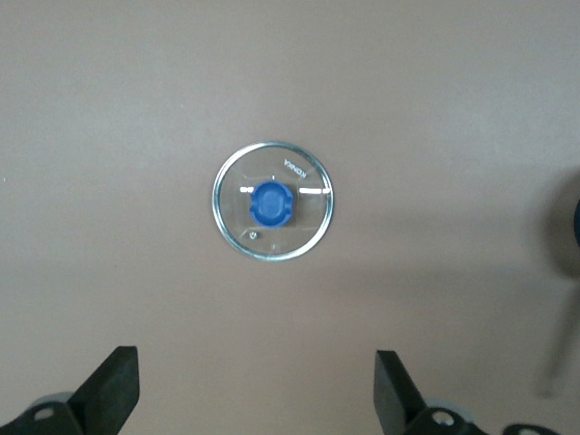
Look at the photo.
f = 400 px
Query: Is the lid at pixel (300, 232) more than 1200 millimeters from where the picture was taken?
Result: Nope.
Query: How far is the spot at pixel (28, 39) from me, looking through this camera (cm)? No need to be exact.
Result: About 56 centimeters.
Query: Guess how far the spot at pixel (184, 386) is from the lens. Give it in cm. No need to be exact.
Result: About 61 centimeters.
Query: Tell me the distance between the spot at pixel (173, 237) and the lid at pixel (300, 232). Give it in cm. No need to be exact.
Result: About 19 centimeters.
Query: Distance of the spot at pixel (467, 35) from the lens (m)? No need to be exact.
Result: About 0.55 meters.
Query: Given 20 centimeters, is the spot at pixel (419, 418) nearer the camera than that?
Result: Yep.
